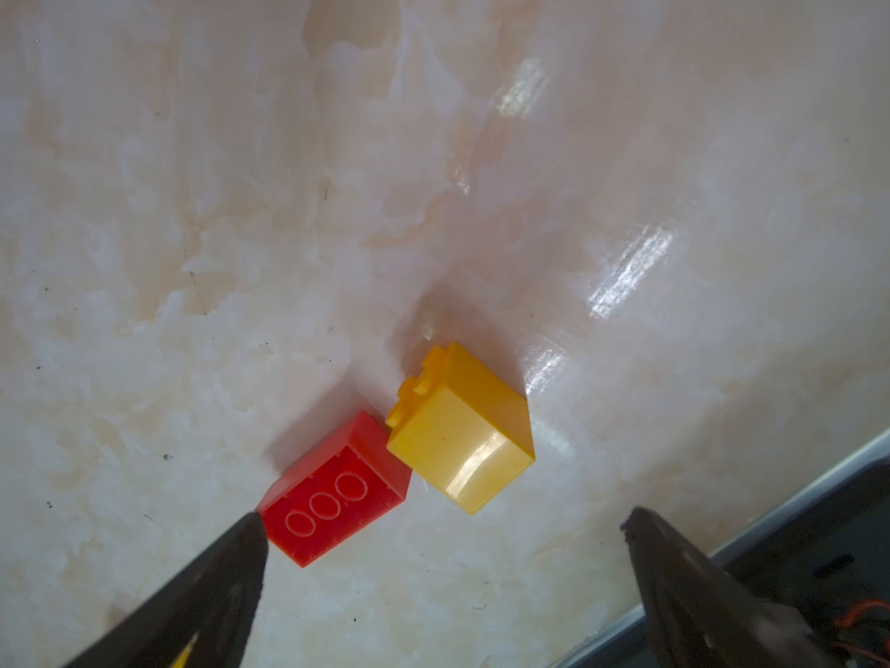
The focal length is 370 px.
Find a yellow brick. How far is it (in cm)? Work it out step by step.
Location: (461, 427)
Edges: (423, 477), (503, 381)
Size in the image = √((503 − 423)² + (477 − 381)²) = 125 px
True size ≈ 4.3 cm
Depth = focal length × true size / size in the image = 370 × 4.3 / 125 = 12.7 cm
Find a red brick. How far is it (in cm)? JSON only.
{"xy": [336, 497], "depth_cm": 14.8}
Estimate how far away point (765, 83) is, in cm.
10.5
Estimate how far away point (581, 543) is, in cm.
17.0
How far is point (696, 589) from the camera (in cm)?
7.6
